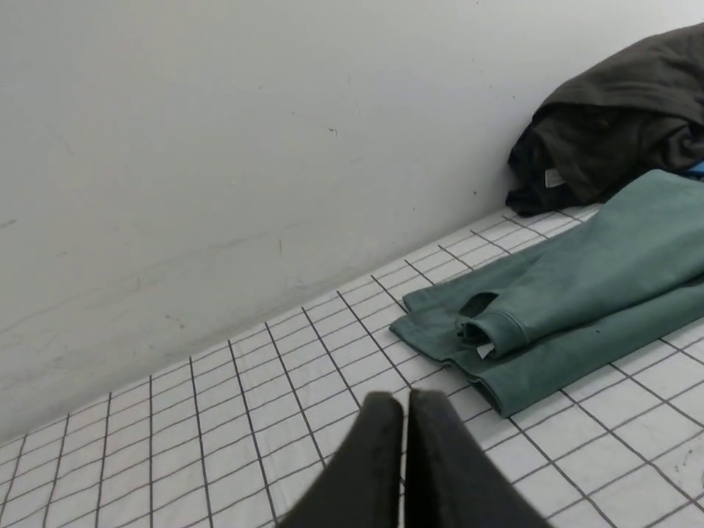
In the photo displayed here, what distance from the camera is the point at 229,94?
710mm

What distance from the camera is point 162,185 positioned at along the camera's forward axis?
719 mm

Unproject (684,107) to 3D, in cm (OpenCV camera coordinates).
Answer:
(37.2, -17.5, 72.6)

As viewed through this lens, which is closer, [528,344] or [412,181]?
[528,344]

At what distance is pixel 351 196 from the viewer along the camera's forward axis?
80.2 centimetres

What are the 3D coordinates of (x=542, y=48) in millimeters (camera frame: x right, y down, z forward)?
(238, -269, 822)

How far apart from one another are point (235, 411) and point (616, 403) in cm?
35.8

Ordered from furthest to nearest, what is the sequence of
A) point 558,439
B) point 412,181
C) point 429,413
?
point 412,181 > point 558,439 > point 429,413

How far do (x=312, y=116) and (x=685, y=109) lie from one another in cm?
41.7

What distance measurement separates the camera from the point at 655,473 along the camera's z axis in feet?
1.354

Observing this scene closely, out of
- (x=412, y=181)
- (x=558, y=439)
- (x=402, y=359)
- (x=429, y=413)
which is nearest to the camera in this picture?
(x=429, y=413)

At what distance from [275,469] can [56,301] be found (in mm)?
329

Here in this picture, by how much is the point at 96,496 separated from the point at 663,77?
2.392 feet

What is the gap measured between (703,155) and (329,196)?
436mm

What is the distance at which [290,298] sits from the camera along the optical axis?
2.700 ft

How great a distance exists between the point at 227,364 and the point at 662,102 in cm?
56.6

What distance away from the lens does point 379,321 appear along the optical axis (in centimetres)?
72.2

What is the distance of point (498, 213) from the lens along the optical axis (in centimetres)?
89.0

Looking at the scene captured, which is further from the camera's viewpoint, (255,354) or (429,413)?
(255,354)

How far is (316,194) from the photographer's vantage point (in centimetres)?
78.5

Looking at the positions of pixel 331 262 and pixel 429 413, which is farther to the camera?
pixel 331 262

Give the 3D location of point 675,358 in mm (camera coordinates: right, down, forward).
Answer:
(252, 74, 504)

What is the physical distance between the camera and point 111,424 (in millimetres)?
709
